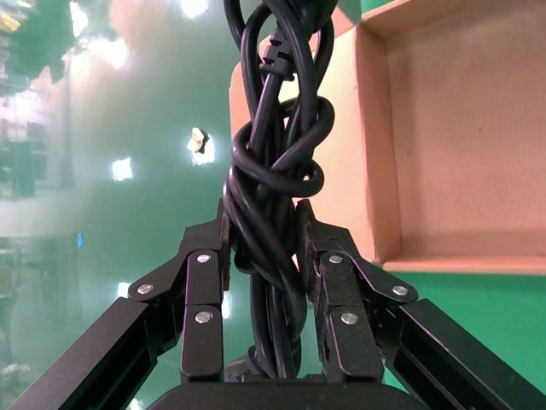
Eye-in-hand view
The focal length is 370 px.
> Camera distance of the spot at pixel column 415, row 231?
Depth: 0.388m.
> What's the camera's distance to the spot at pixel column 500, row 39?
Around 0.341m.
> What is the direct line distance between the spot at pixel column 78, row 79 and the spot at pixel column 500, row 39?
About 0.856m.
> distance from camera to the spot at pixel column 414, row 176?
Estimated at 0.387m.
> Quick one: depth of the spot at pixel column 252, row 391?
Roughly 0.072m.
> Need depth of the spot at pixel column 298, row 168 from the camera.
That's 0.145m.
